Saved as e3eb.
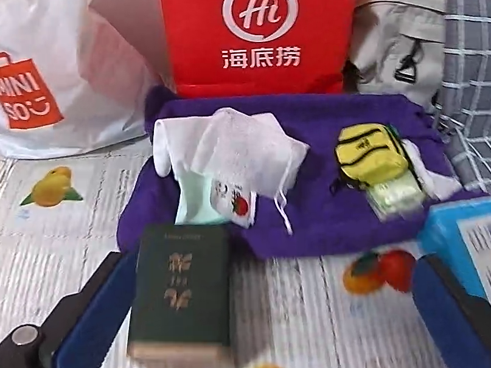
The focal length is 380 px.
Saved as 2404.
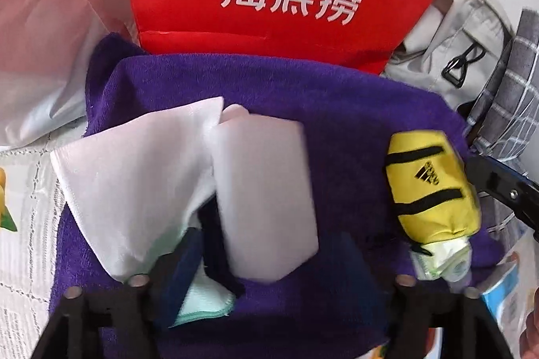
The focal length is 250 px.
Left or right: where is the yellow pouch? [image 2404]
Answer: right
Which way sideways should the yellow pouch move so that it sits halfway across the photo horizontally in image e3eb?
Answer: left
